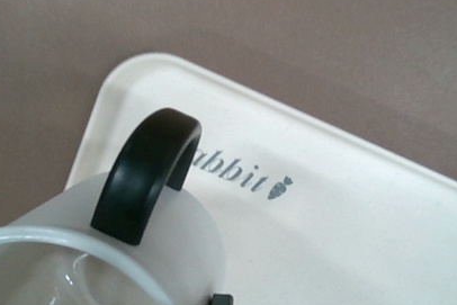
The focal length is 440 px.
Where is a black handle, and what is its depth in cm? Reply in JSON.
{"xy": [155, 154], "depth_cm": 12.8}
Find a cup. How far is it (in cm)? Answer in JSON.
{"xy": [71, 277], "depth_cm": 20.8}
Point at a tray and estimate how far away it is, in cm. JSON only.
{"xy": [372, 263], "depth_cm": 25.2}
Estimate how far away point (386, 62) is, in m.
0.232
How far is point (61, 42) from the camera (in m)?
0.243
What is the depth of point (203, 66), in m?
0.240
